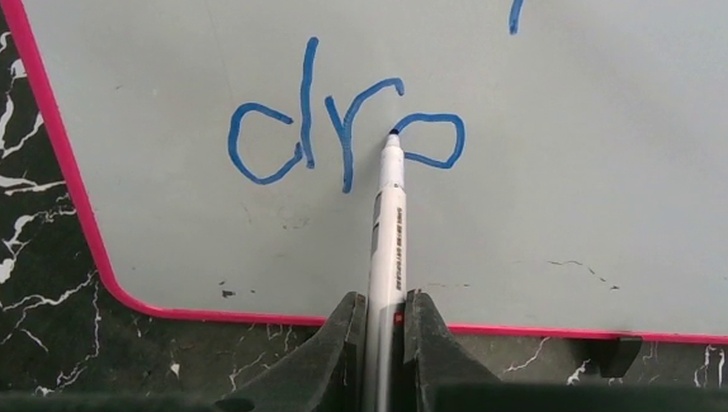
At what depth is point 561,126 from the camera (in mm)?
194

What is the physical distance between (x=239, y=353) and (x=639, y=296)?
0.666 feet

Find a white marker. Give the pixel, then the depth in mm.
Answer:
[387,247], 152 mm

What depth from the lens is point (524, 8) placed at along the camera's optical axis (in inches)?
6.54

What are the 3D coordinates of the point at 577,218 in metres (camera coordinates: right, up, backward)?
(0.089, -0.005, -0.222)

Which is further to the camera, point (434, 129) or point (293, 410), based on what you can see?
point (434, 129)

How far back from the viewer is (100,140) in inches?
7.98

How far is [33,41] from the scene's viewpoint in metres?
0.179

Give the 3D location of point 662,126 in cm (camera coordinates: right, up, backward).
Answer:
(10.8, 2.9, -19.1)

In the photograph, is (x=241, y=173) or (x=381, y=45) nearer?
(x=381, y=45)

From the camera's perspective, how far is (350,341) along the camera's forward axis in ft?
0.351

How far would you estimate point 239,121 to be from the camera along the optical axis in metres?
0.197

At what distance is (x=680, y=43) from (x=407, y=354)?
0.456 feet

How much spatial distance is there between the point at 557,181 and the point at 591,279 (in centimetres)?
6.5

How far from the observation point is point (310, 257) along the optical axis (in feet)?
0.792

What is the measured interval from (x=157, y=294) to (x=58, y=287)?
65 mm

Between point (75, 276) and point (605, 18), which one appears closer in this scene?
point (605, 18)

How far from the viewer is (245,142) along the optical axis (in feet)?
0.665
